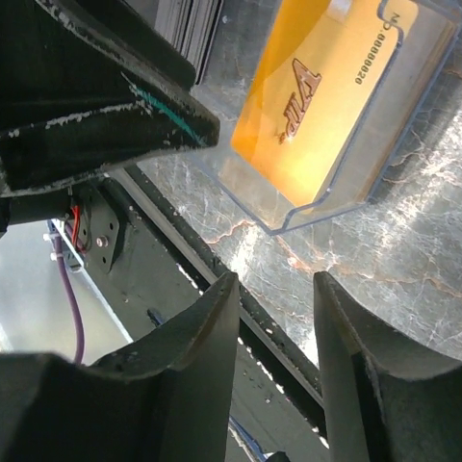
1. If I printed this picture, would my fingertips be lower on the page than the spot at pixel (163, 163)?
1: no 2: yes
2
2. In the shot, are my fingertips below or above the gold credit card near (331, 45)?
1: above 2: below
2
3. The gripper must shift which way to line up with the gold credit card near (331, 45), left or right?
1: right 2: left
1
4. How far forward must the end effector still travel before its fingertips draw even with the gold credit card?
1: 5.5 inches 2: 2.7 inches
2
